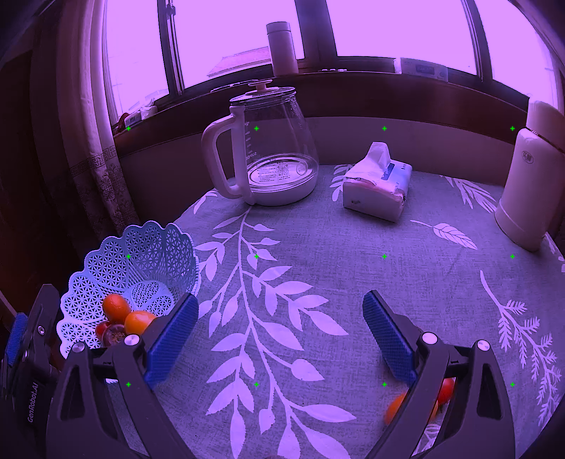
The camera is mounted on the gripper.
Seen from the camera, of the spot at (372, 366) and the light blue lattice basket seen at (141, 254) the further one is the light blue lattice basket seen at (141, 254).
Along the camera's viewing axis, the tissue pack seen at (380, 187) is 27.7cm out.
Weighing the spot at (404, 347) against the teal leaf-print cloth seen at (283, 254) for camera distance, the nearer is the spot at (404, 347).
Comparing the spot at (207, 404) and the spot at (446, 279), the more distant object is the spot at (446, 279).
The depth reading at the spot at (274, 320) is 20.1cm.
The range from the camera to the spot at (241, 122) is 28.8cm.
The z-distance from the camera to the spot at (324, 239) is 27.4cm.
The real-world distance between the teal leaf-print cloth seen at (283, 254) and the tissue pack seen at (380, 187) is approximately 16.4cm.
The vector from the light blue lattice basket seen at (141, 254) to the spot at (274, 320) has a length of 20.5cm.
